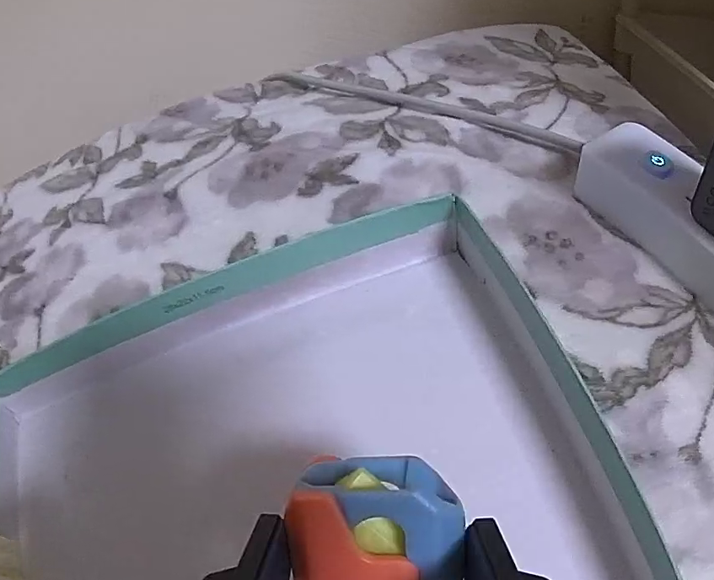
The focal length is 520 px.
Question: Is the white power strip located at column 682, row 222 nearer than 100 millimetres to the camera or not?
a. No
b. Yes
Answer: a.

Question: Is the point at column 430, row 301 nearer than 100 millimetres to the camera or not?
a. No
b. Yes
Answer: a.

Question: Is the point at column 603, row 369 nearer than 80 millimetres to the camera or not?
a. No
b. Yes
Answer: a.

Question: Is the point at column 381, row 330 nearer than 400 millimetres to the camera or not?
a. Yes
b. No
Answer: a.

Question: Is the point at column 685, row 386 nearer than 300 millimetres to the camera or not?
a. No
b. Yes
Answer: b.

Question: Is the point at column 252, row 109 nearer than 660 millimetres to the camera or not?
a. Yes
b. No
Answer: a.

